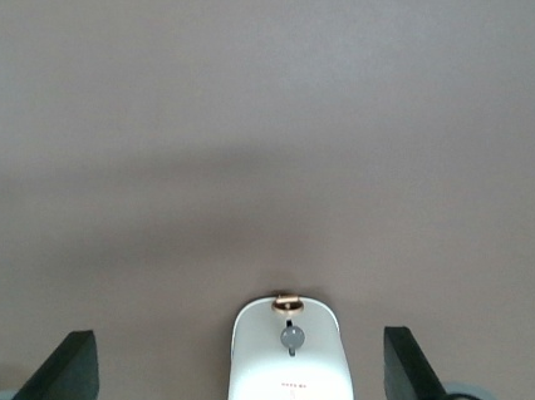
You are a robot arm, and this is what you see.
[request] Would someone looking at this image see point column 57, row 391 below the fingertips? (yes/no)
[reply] yes
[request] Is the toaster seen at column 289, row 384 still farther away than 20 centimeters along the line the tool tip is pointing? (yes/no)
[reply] yes
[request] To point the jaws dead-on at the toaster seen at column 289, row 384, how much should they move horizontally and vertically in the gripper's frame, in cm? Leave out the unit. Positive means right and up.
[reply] (+3.0, -20.2)
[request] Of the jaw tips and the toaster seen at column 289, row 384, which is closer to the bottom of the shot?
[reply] the toaster seen at column 289, row 384
